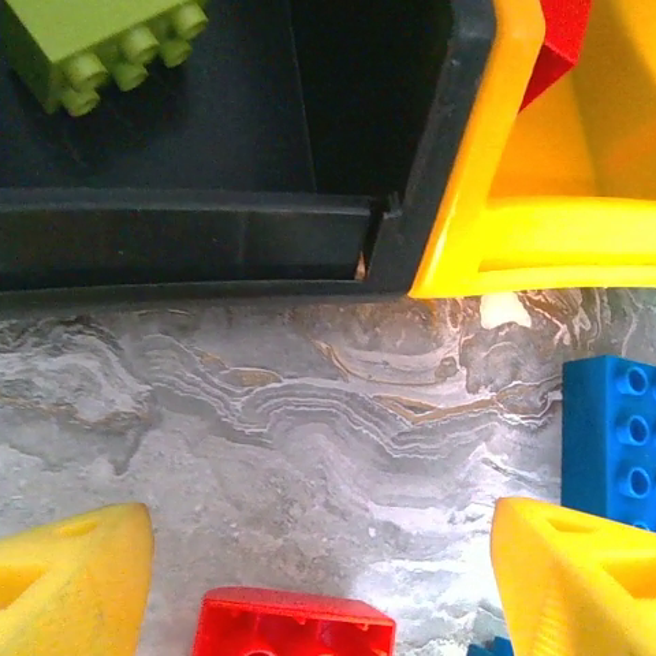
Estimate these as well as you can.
If a robot wrongly reported which side of the blue brick seen at (625,440) the short lime brick seen at (66,47) is on, what did it report, left or right?
right
From the camera's perspective, is 'to the right of the short lime brick seen at (66,47)' a wrong description of where the blue brick seen at (625,440) is?
no
Does the part of the yellow bin seen at (625,215) lie within pixel columns 0 to width / 2?
no
To protect a centred gripper from the yellow bin seen at (625,215), on which side should a bumper pad go, left or right?
right
